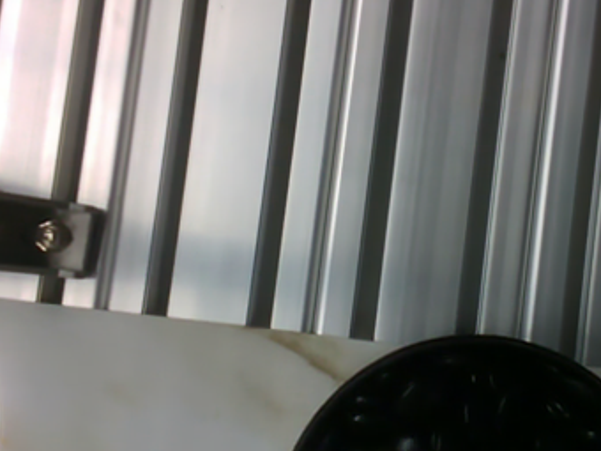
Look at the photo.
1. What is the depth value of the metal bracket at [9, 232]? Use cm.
29.6 centimetres
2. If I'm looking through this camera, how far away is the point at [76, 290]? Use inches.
12.4 inches
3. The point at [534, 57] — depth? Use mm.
306 millimetres
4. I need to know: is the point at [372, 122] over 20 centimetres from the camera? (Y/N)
Y
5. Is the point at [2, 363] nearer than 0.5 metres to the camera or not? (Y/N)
Y
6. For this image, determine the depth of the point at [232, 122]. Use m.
0.315 metres
